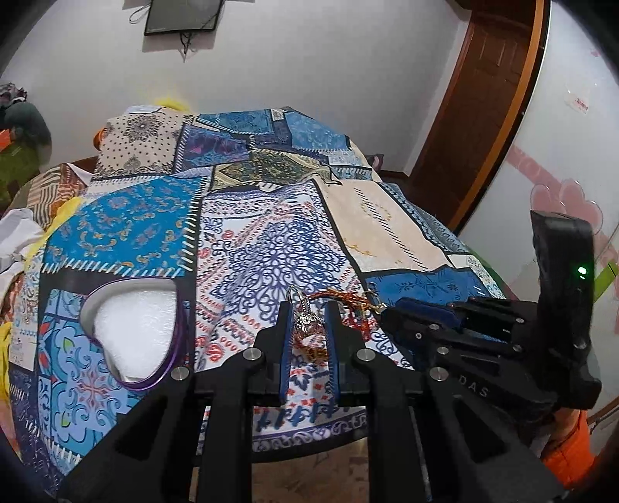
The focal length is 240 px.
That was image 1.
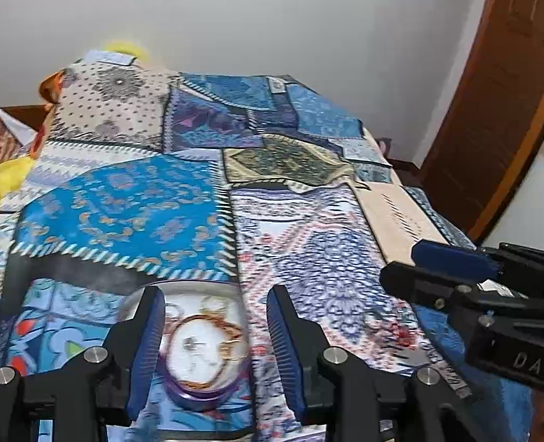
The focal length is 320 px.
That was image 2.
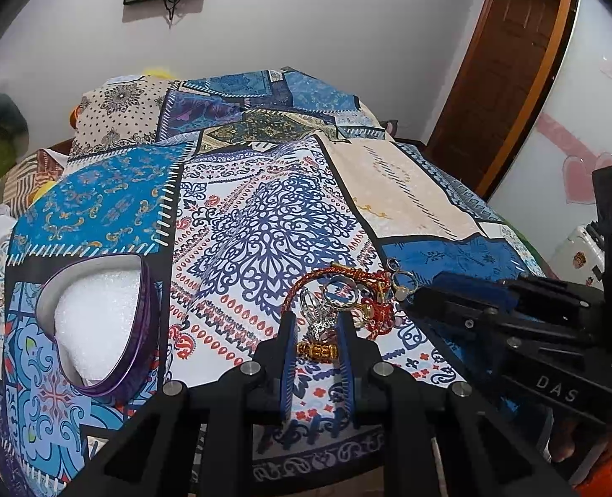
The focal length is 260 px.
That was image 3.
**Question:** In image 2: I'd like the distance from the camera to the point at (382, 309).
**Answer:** 10.4 inches.

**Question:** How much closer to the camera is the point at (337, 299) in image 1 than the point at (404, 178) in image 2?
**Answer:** 80.0 inches.

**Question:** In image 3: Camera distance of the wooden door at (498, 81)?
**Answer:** 44.5 inches.

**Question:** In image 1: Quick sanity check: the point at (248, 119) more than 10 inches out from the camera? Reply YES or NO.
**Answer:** YES.

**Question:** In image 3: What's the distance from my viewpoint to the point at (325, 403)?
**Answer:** 3.8 inches.

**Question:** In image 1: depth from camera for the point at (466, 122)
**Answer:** 55.6 inches.

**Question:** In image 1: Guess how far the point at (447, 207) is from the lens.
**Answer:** 66.7 inches.

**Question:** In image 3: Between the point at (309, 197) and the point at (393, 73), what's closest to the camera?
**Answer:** The point at (309, 197).

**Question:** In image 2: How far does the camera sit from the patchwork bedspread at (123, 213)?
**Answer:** 11.9 inches.

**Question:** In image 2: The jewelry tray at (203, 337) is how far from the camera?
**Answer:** 8.5 inches.

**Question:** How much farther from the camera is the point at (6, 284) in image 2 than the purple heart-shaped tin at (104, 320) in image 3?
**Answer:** 3.2 inches.

